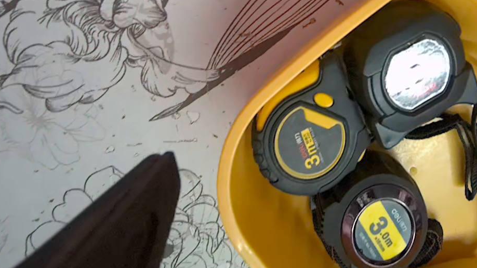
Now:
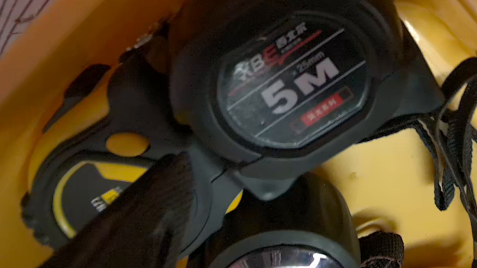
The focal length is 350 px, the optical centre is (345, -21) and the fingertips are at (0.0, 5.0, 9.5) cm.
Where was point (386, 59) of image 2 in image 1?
[458, 66]
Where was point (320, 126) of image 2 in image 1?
[424, 99]
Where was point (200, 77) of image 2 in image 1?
[379, 59]
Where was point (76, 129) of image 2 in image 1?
[299, 88]
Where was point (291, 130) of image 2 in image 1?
[410, 100]
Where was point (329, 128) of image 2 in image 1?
[428, 101]
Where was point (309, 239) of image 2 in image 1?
[405, 185]
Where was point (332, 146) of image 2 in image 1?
[429, 112]
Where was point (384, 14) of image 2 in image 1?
[459, 43]
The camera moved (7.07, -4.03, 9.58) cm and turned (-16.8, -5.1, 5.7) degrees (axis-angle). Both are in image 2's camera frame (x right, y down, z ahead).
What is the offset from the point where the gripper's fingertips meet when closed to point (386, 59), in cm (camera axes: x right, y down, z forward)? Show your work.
Same point in image 1: (458, 66)
Lens distortion: small
With the camera's turn undone = (458, 66) rotated by (16.8, 5.1, -5.7) degrees = (494, -50)
Disparity in y = -50 - 59 = -109 px
Pixels from centre = -50 - (-21) = -29 px
Depth = (focal length * move down - pixels from centre * move ahead) / disparity = (350 * (-4.03) - (-29) * 9.58) / (-109) = (-1410.5 - (-277.82)) / (-109) = -1132.68 / (-109) = 10.4 cm
Right of the camera ≈ 1.2 cm
Down from the camera ≈ 2.2 cm
Offset = (right, down, depth) - fingertips = (1.2, 2.2, 10.4) - (0.0, 5.0, 9.5) = (1.2, -2.8, 0.9) cm
Between the fingers? no
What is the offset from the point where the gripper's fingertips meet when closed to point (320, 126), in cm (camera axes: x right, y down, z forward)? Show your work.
Same point in image 1: (424, 99)
Lens distortion: small
With the camera's turn undone = (424, 99) rotated by (16.8, 5.1, -5.7) degrees = (459, -16)
Disparity in y = -16 - 126 = -142 px
Pixels from centre = -16 - (-21) = 5 px
Depth = (focal length * move down - pixels from centre * move ahead) / disparity = (350 * (-4.03) - 5 * 9.58) / (-142) = (-1410.5 - 47.9) / (-142) = -1458.4 / (-142) = 10.3 cm
Right of the camera ≈ -0.7 cm
Down from the camera ≈ 4.1 cm
Offset = (right, down, depth) - fingertips = (-0.7, 4.1, 10.3) - (0.0, 5.0, 9.5) = (-0.7, -0.9, 0.8) cm
Between the fingers? maybe
